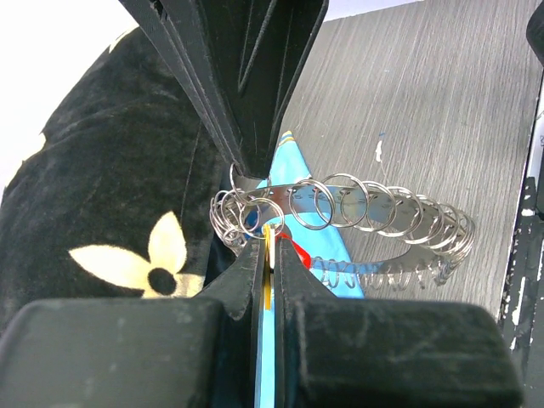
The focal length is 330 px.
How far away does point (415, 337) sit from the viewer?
3.2cm

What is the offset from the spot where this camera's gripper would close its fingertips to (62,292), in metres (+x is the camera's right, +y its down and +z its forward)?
(-0.182, 0.060, 0.140)

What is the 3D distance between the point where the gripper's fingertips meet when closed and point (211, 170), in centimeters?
27.0

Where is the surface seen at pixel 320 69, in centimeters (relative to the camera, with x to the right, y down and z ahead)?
(8.0, -22.7, 55.5)

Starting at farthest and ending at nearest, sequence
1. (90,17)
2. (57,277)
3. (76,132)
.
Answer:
(90,17) > (76,132) > (57,277)

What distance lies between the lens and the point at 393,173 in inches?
15.55

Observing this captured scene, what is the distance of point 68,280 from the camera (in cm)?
29.5

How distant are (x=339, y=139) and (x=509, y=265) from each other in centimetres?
25.0

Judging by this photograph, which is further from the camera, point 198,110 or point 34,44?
point 34,44

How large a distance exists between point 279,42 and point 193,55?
39mm

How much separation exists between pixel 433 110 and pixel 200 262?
0.331m

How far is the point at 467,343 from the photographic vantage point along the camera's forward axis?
0.104 feet

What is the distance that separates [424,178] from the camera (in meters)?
0.372

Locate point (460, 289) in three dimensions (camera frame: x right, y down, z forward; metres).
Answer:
(0.173, 0.077, 0.304)

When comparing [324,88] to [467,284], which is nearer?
[467,284]

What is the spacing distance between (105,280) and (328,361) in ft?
1.038

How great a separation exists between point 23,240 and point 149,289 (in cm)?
13.2

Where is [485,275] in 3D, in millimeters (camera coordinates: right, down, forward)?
(193, 64, 299)

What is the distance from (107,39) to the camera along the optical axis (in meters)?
0.706

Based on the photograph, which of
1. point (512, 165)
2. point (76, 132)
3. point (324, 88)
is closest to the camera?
point (512, 165)

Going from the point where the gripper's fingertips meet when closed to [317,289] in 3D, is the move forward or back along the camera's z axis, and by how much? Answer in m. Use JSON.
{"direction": "back", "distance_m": 0.063}

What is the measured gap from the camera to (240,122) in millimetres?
129

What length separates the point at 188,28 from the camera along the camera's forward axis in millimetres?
108

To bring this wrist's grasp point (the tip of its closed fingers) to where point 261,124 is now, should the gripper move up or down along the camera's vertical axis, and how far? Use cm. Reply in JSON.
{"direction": "up", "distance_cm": 5.0}

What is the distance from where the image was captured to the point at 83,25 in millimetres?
668

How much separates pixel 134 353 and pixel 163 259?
324 mm
